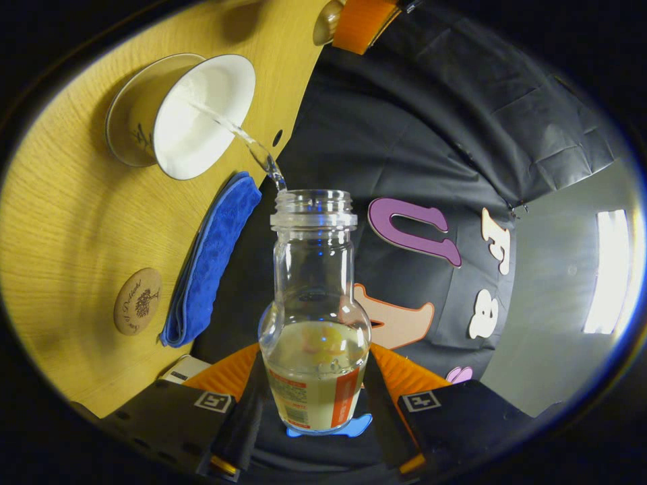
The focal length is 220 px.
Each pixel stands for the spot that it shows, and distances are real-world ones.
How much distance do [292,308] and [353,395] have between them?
0.07 m

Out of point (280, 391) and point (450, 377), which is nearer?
point (280, 391)

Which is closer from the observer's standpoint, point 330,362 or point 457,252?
point 330,362

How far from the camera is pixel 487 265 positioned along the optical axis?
70.5 cm

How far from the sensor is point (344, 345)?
3.43 inches

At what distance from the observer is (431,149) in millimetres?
686

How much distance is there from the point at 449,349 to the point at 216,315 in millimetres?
792

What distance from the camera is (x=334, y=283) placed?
0.309ft

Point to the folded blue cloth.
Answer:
[210, 263]

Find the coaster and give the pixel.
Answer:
(137, 311)

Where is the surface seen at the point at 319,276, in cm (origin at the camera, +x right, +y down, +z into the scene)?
(-0.2, 1.7, 9.3)

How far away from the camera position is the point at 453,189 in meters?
0.71

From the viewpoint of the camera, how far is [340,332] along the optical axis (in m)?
0.09

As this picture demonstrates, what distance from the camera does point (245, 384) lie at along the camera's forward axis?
0.253ft

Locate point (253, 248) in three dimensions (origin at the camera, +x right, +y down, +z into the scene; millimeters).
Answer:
(-184, 16, 542)

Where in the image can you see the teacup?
[183,114]

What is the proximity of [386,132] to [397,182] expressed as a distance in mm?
233

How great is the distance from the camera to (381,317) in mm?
543

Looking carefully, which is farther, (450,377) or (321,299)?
(450,377)

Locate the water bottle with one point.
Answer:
(314, 316)

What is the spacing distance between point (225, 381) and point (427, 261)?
68.3 cm
